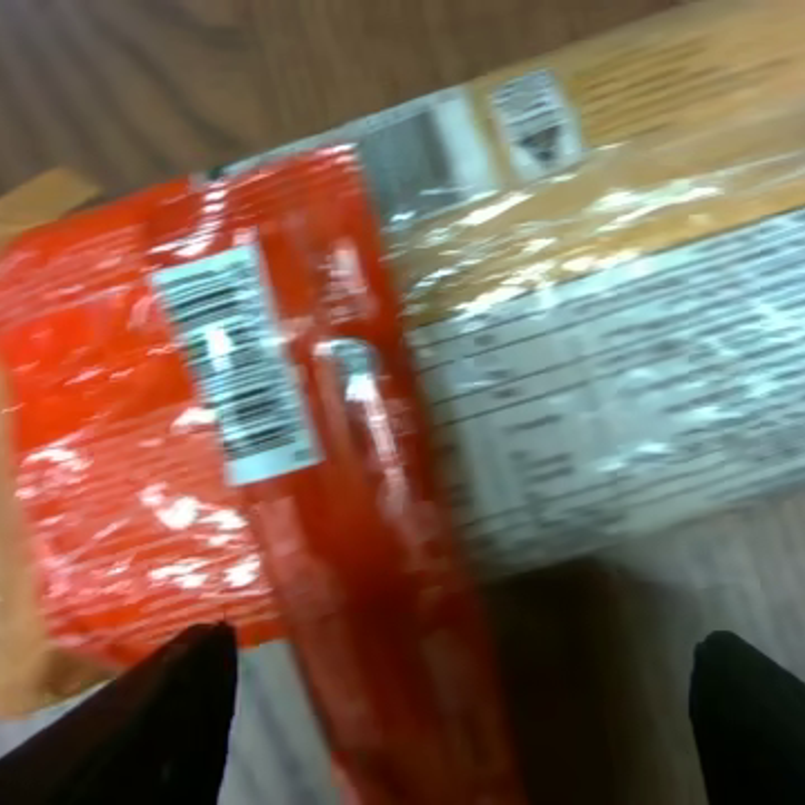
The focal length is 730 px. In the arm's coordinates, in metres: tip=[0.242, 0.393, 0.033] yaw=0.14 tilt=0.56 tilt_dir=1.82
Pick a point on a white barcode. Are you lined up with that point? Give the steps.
White barcode: pixel (213, 289)
Where the gripper would land: (471, 647)
Gap right in the image ≈ -0.039 m
Gap up in the image ≈ 0.053 m
Image right, in the arm's axes = (cos(yaw), sin(yaw)) = (cos(0.14), sin(0.14)) = (0.990, 0.140)
Image up, in the arm's axes = (-sin(yaw), cos(yaw)) = (-0.140, 0.990)
Move = gap right × image right + gap up × image up = -0.039 × (0.990, 0.140) + 0.053 × (-0.140, 0.990) = (-0.046, 0.047) m
Goal = tip + move = (0.242, 0.393) + (-0.046, 0.047) = (0.196, 0.440) m
Distance to move = √((-0.046)² + 0.047²) = 0.066 m
Lined up (within 0.02 m)? 0.066 ≥ 0.02, so no
